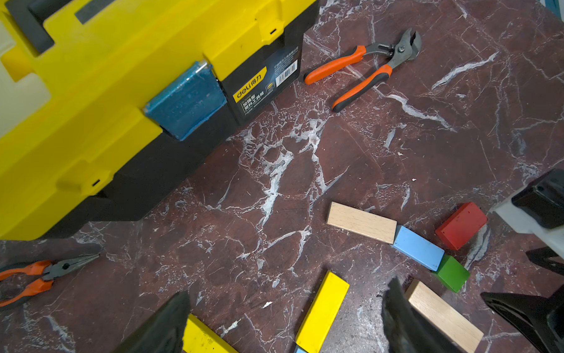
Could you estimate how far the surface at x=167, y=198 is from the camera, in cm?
Close to 31.8 centimeters.
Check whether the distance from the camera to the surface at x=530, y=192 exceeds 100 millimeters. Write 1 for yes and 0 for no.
1
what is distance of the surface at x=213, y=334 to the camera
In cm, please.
Roughly 27.0 centimeters from the viewpoint.
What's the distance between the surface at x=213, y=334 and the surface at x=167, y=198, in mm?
Just about 186 millimeters.
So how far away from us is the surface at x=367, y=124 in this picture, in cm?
Its depth is about 32.8 centimeters.
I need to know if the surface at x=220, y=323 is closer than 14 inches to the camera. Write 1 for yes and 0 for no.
1
